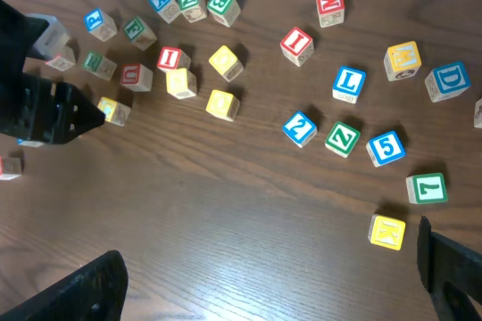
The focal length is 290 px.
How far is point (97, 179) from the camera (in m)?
0.435
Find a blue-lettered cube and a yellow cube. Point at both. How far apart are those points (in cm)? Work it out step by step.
Blue-lettered cube: pixel (299, 128), depth: about 33.9 cm
Yellow cube: pixel (386, 227), depth: about 30.5 cm
Gap across the image: about 13.9 cm
Depth gap = 33.9 - 30.5 = 3.4 cm
Distance = sqrt(gap across the image^2 + depth gap^2) = sqrt(13.9^2 + 3.4^2) = 14.3 cm
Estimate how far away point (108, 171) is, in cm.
43.2
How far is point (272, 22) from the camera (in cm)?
39.6
